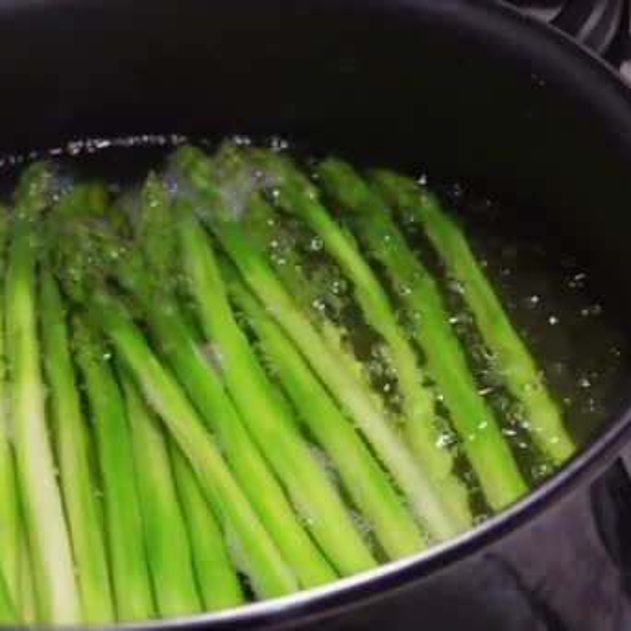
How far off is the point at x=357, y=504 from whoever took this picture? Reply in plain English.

It's roughly 0.470 m from the lens.

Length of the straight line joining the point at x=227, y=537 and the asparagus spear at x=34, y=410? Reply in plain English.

Best guess: 0.061 m.

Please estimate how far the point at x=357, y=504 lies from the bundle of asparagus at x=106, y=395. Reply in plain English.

About 0.067 m, straight-line.

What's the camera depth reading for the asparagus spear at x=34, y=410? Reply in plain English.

It's about 0.494 m away.

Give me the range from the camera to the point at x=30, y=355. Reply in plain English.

I'd estimate 0.509 m.

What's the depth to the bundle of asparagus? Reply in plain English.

0.494 m from the camera.

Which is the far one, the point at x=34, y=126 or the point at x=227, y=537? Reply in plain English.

The point at x=34, y=126 is further.

